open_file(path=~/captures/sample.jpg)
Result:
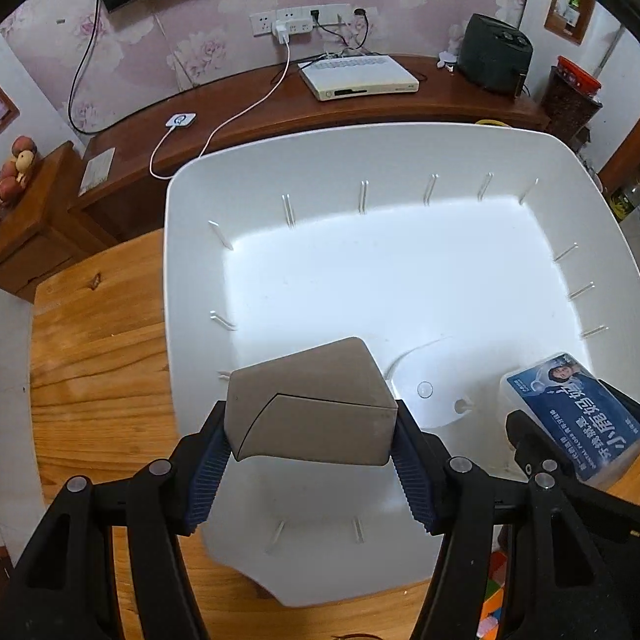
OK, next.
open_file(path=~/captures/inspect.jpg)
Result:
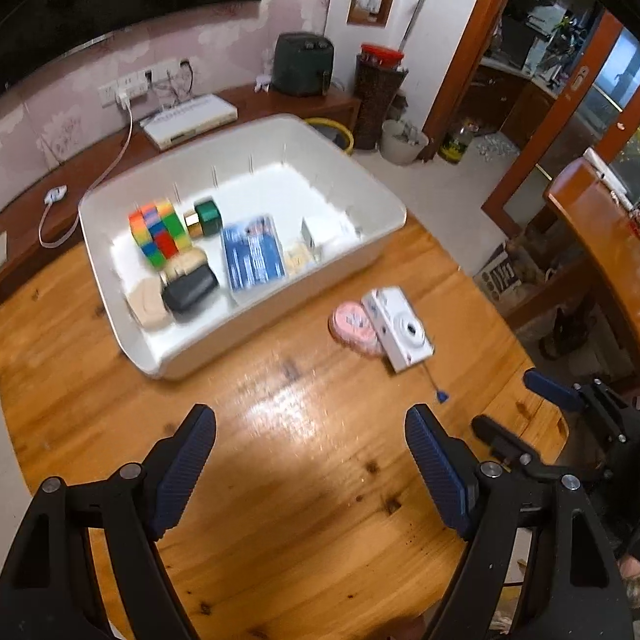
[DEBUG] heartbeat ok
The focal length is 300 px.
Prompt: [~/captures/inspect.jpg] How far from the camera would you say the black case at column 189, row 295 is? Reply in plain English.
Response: Estimated at 10.6 inches.

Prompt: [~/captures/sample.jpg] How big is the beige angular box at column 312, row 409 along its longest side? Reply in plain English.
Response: Estimated 2.1 inches.

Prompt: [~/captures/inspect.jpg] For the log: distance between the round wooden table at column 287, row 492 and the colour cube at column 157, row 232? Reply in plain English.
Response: I'd say 11.2 inches.

